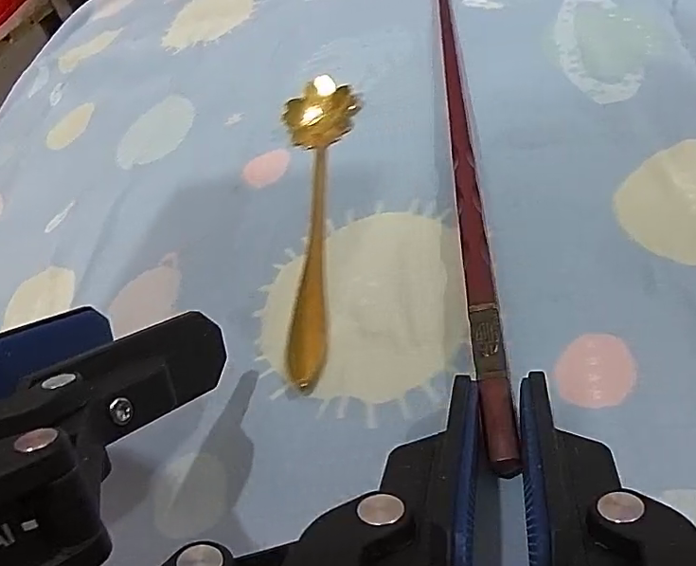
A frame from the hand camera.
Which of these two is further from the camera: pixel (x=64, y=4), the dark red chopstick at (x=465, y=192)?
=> That would be pixel (x=64, y=4).
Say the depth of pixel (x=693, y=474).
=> Roughly 0.102 meters from the viewpoint.
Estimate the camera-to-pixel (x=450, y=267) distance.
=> Approximately 0.156 meters.
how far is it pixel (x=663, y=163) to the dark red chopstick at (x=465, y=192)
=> Straight line: 0.058 meters.
